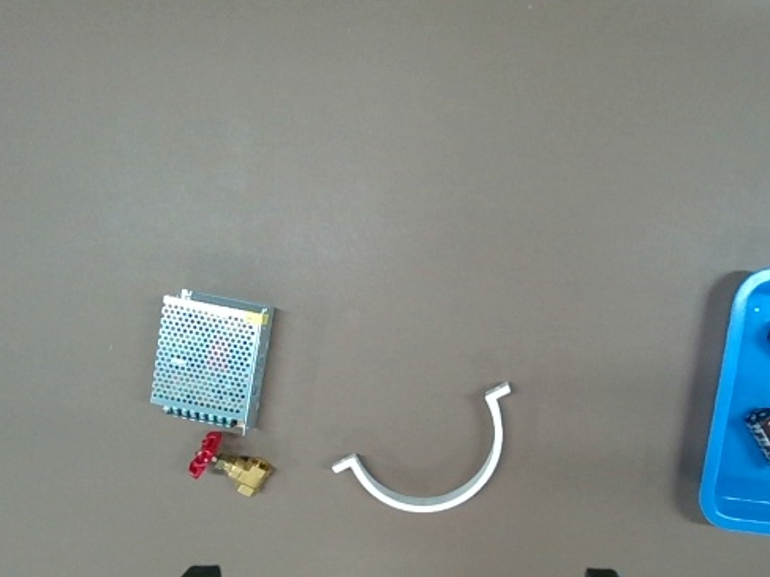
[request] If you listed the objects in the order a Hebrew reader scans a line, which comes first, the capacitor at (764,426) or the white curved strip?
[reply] the capacitor
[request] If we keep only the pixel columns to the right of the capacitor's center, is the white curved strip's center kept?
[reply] no
